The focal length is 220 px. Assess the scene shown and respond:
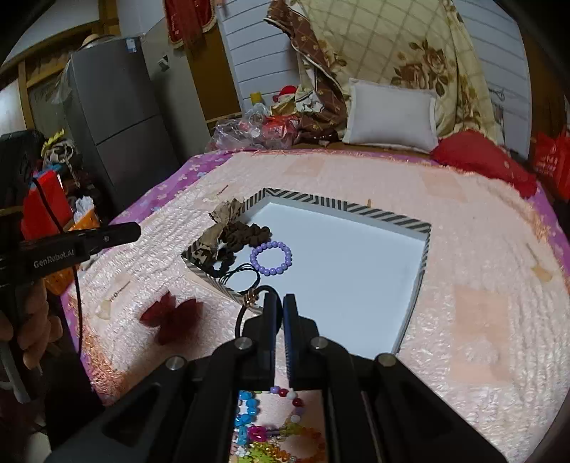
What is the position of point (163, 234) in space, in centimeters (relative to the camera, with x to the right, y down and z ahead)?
(-26.7, -2.3, 47.6)

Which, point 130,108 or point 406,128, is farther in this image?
point 130,108

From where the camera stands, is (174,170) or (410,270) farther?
(174,170)

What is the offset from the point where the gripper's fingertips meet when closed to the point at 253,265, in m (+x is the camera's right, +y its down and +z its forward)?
(-0.033, -0.005, 0.192)

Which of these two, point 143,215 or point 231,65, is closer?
point 143,215

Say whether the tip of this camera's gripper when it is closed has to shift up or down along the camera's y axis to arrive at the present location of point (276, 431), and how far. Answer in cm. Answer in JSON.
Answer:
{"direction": "down", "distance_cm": 14.3}

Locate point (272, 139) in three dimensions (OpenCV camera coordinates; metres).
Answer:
(-0.010, -0.459, 0.885)

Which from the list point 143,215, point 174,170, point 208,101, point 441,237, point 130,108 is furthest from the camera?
point 174,170

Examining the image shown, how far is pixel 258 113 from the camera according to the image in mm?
961

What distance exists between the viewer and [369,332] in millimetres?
212

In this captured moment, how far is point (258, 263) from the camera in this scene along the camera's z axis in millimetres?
330

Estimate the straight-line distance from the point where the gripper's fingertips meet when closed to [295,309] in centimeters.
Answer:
2.7

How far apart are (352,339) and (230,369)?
189mm

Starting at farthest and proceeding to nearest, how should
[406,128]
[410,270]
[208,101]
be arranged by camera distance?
[208,101]
[406,128]
[410,270]

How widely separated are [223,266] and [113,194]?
1.258 meters

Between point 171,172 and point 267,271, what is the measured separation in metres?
1.460

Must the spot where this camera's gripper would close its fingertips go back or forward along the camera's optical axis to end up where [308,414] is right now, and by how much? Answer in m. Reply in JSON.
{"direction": "forward", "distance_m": 0.031}

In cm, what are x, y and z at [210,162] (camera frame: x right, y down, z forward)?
(-26.5, -33.1, 81.9)

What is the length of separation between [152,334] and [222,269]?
0.495 feet

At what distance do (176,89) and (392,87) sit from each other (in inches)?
60.95

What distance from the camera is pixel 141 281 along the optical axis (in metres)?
0.361

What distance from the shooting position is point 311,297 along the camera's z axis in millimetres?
266

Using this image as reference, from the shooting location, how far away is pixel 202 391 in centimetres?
5.3

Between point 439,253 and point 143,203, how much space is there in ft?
2.837

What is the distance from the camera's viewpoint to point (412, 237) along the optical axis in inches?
11.61

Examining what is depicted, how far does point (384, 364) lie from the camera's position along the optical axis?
0.203 feet

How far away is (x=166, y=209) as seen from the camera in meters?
0.575
